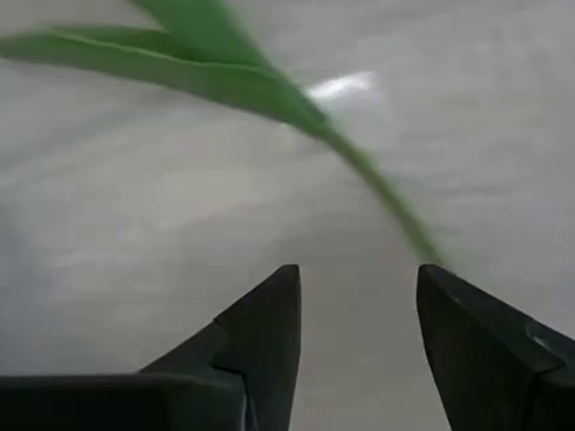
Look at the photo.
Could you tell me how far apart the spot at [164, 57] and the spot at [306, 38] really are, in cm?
4.7 cm.
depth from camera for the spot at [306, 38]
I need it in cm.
14.3 cm.
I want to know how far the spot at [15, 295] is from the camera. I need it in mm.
156 mm.
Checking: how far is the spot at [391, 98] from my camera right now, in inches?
5.6 in.
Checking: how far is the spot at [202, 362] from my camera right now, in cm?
6.3 cm.
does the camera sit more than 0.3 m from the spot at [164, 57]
No.
